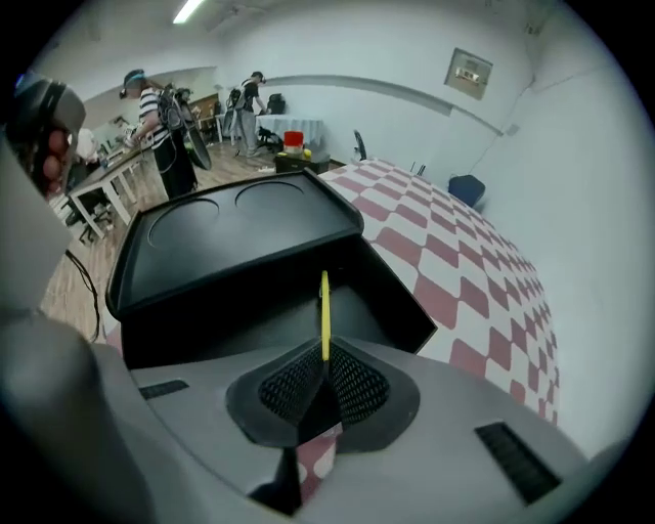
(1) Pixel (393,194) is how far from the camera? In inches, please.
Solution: around 15.3 inches
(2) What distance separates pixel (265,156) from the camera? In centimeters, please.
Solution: around 249.0 centimeters
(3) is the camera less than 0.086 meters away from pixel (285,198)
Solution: nope
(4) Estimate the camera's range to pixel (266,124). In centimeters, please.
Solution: around 166.0 centimeters
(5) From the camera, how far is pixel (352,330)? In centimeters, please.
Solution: around 15.5 centimeters
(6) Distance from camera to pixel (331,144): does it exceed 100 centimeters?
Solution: yep
